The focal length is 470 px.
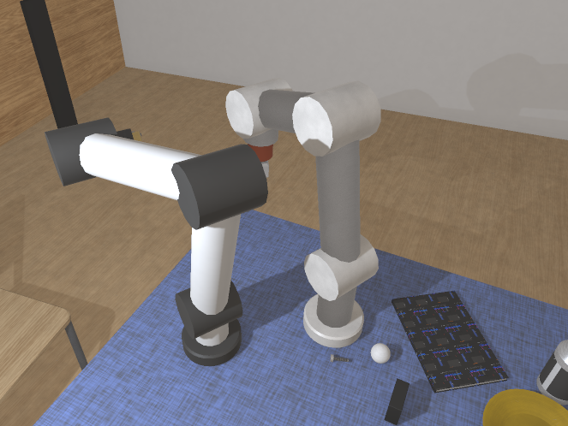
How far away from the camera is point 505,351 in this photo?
3.340ft

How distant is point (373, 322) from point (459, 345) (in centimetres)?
18.4

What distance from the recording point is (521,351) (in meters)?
1.019

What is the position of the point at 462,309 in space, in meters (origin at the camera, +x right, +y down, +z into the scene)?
(0.410, 0.221, 1.089)

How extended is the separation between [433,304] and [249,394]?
468 millimetres

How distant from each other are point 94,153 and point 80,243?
6.589 ft

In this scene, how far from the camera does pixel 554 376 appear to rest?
903 mm

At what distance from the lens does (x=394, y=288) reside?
3.757 feet

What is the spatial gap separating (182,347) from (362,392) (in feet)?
1.253

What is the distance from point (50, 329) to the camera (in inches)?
62.00

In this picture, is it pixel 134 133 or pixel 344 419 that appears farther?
pixel 134 133

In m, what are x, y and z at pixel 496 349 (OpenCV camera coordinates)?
(0.457, 0.293, 1.021)

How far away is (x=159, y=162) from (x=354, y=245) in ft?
1.309

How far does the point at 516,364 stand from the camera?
0.993m

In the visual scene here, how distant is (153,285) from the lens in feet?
7.680

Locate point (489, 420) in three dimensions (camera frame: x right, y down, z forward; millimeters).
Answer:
(380, 384, 882)

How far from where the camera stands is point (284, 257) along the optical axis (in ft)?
3.994

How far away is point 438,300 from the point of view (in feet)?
3.630

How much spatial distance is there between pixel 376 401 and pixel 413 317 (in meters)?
0.224
